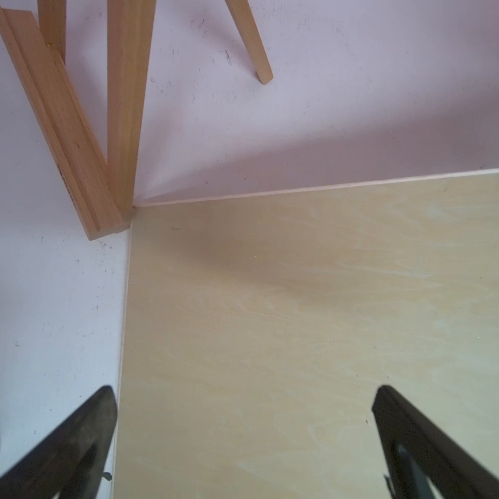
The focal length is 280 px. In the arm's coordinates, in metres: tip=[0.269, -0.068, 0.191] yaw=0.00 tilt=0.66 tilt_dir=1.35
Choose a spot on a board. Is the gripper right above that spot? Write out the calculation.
Board: at (362, 324)
Spot straight below the gripper: (217, 343)
Error right in the image ≈ 0.089 m
Error up in the image ≈ 0.017 m
Image right, in the arm's axes = (cos(yaw), sin(yaw)) = (cos(0.00), sin(0.00)) = (1.000, 0.000)
Image up, in the arm's axes = (-sin(yaw), cos(yaw)) = (0.000, 1.000)
Move = error right × image right + error up × image up = 0.089 × (1.000, 0.000) + 0.017 × (0.000, 1.000) = (0.089, 0.017) m
Target = tip + move = (0.269, -0.068) + (0.089, 0.017) = (0.358, -0.051) m
Distance to move = √(0.089² + 0.017²) = 0.091 m
Lined up (within 0.02 m)? 0.091 ≥ 0.02, so no
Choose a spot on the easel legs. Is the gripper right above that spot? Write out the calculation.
Easel legs: at (124, 108)
Spot straight below the gripper: (217, 343)
Error right in the image ≈ -0.057 m
Error up in the image ≈ 0.129 m
Image right, in the arm's axes = (cos(yaw), sin(yaw)) = (cos(0.00), sin(0.00)) = (1.000, 0.000)
Image up, in the arm's axes = (-sin(yaw), cos(yaw)) = (0.000, 1.000)
Move = error right × image right + error up × image up = -0.057 × (1.000, 0.000) + 0.129 × (0.000, 1.000) = (-0.057, 0.129) m
Target = tip + move = (0.269, -0.068) + (-0.057, 0.129) = (0.212, 0.061) m
Distance to move = √((-0.057)² + 0.129²) = 0.141 m
Lined up (within 0.02 m)? 0.141 ≥ 0.02, so no
